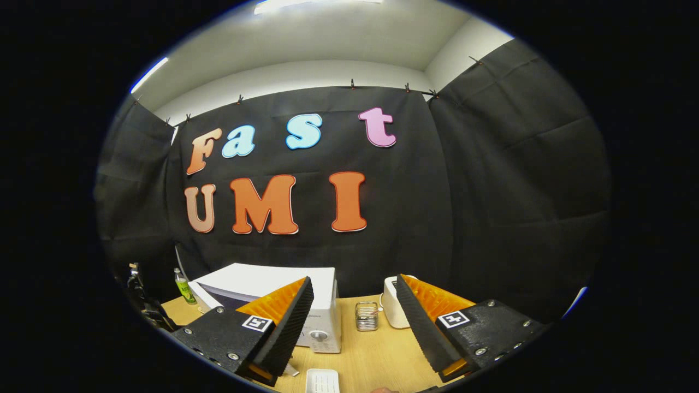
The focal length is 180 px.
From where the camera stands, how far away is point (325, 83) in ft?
3.60

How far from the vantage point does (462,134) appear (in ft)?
2.53

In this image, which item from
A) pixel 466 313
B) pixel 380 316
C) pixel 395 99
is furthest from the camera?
pixel 395 99

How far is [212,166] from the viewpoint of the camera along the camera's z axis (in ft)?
2.42

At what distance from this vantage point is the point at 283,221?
75.4 cm

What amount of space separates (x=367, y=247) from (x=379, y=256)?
80 mm

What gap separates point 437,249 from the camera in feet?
2.64

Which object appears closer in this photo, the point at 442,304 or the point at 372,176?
the point at 442,304

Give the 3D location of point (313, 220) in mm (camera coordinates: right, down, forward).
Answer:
(-169, 103, 771)

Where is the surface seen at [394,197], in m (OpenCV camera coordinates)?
(0.208, -0.015, 0.818)

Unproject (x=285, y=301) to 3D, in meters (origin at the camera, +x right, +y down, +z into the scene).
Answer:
(-0.046, 0.080, 0.098)

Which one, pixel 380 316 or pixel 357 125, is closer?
pixel 380 316

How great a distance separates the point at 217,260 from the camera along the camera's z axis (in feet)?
2.30

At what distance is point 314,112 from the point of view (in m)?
0.83

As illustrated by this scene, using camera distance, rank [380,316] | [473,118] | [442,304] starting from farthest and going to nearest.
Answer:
[473,118] → [380,316] → [442,304]

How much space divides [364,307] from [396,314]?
0.17 m

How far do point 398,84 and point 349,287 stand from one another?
182.3cm

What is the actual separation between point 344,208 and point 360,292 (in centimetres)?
47.9

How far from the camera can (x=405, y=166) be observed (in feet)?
2.77

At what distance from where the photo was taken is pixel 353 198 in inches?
31.29

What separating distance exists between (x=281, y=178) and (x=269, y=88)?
1.00m

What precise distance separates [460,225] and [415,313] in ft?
2.93

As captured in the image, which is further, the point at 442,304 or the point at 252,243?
the point at 252,243
